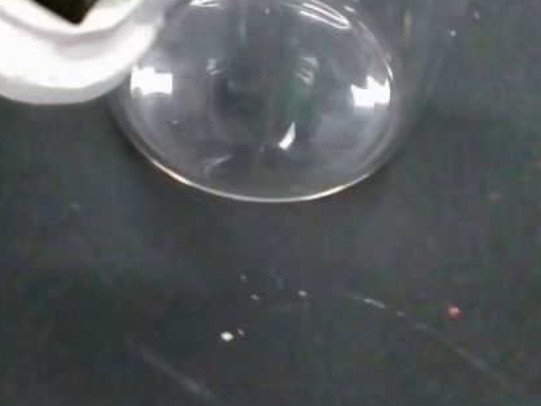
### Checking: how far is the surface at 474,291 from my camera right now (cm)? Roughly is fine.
It's 14 centimetres away.

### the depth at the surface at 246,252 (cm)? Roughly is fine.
About 14 centimetres from the camera.

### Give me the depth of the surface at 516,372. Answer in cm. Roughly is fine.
13 centimetres from the camera.

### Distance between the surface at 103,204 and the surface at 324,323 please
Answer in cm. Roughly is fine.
Looks like 4 centimetres.

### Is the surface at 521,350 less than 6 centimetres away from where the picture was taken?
Nope

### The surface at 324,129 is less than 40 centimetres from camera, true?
Yep

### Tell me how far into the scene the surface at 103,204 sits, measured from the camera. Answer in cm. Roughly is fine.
Estimated at 14 centimetres.

